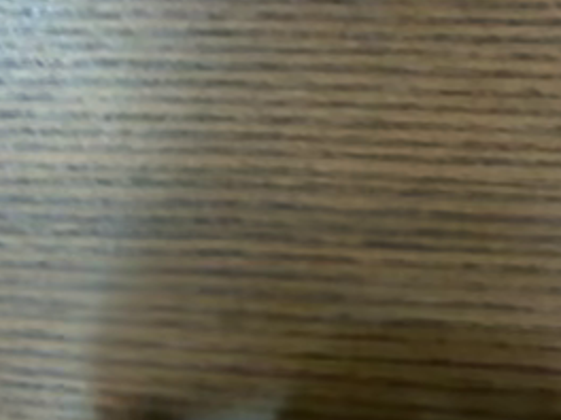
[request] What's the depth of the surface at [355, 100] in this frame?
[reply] 3 in
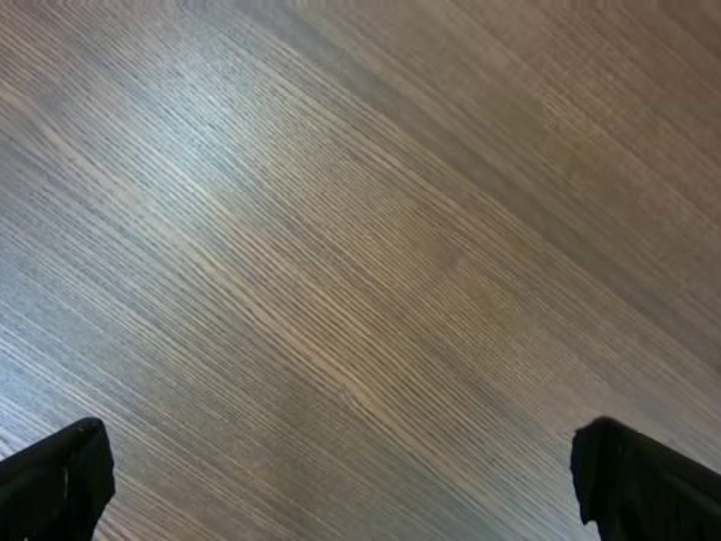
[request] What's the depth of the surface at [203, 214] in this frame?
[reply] 10 in
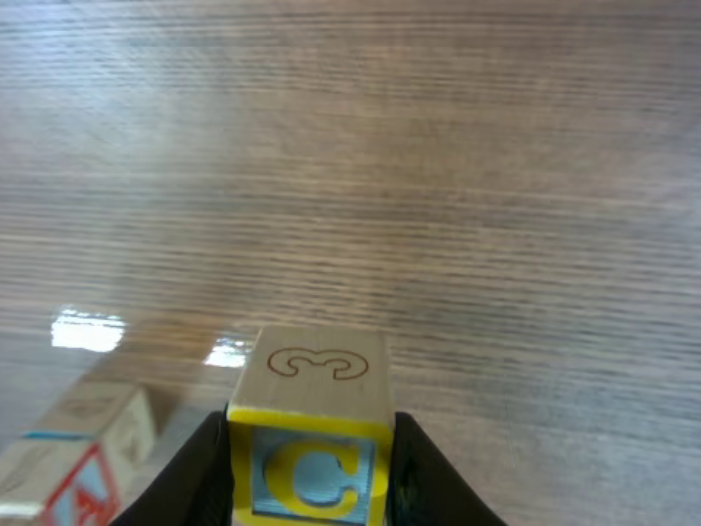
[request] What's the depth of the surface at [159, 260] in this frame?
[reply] 6 in
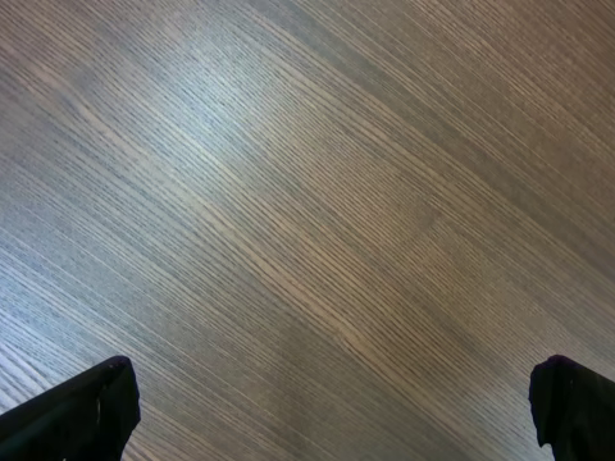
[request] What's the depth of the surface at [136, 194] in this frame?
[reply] 10 in
